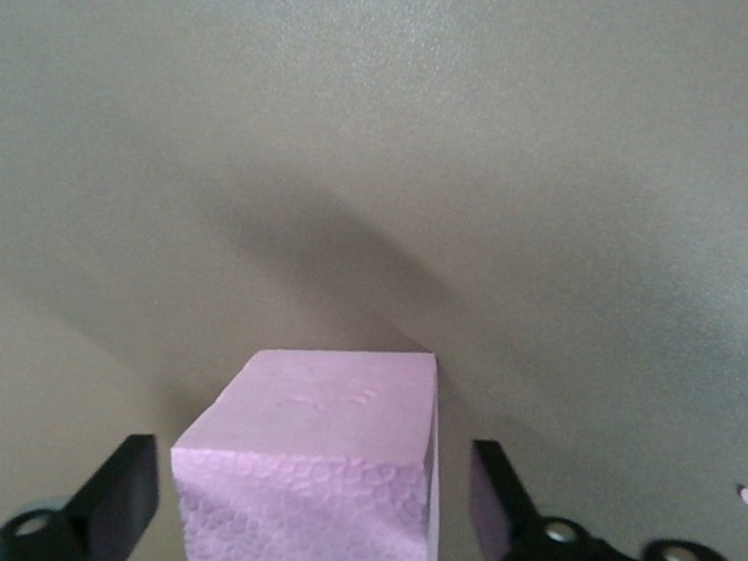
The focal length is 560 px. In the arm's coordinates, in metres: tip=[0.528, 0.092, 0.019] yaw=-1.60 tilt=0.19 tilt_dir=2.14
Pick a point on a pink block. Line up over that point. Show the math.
Pink block: pixel (316, 468)
Where the gripper would land: (314, 468)
Offset right in the image ≈ 0.010 m
Offset up in the image ≈ 0.025 m
Image right, in the arm's axes = (cos(yaw), sin(yaw)) = (cos(-1.60), sin(-1.60)) = (-0.029, -1.000)
Image up, in the arm's axes = (-sin(yaw), cos(yaw)) = (1.000, -0.029)
Move = offset right × image right + offset up × image up = 0.010 × (-0.029, -1.000) + 0.025 × (1.000, -0.029) = (0.025, -0.011) m
Target = tip + move = (0.528, 0.092) + (0.025, -0.011) = (0.553, 0.081) m
Distance to move = √(0.025² + (-0.011)²) = 0.027 m
Lined up before moving (within 0.02 m)? 0.027 ≥ 0.02, so no
